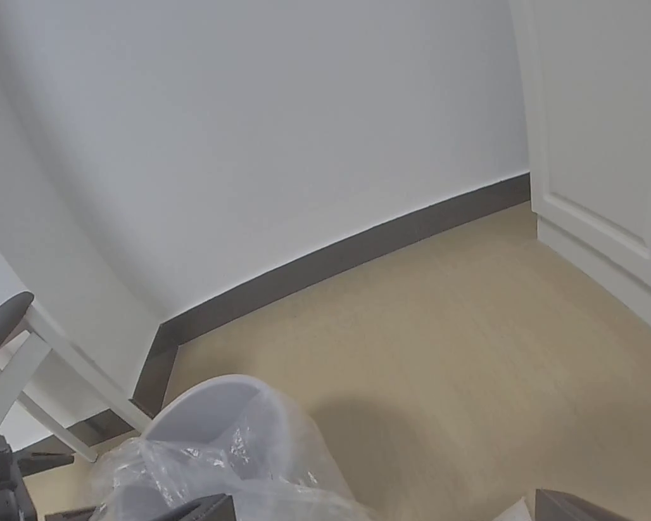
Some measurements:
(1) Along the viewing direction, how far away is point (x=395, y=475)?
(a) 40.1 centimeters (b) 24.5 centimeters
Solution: (a) 40.1 centimeters
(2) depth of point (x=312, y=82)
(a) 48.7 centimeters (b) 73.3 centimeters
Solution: (b) 73.3 centimeters
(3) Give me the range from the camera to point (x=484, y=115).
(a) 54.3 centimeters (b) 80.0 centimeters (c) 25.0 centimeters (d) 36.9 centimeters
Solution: (b) 80.0 centimeters
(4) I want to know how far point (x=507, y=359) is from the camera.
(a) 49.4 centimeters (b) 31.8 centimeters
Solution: (a) 49.4 centimeters
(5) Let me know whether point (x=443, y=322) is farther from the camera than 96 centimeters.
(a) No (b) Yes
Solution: (a) No
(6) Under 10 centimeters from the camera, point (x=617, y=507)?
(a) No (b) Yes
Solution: (a) No
